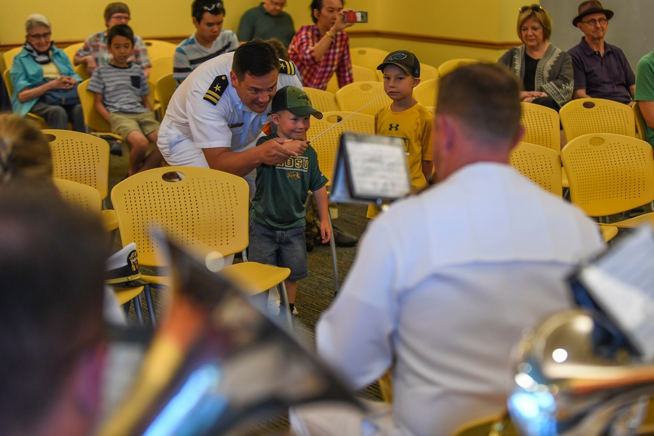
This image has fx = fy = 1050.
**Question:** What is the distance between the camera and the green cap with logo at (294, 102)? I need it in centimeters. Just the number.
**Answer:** 437.7

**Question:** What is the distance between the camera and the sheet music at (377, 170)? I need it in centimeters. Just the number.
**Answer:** 291.8

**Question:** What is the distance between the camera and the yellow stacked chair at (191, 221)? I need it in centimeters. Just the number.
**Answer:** 429.5

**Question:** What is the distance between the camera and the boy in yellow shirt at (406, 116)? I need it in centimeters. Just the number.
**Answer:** 482.2

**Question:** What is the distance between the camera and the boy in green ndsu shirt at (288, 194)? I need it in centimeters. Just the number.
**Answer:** 442.7

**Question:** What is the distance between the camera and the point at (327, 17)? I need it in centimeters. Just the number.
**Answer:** 671.4

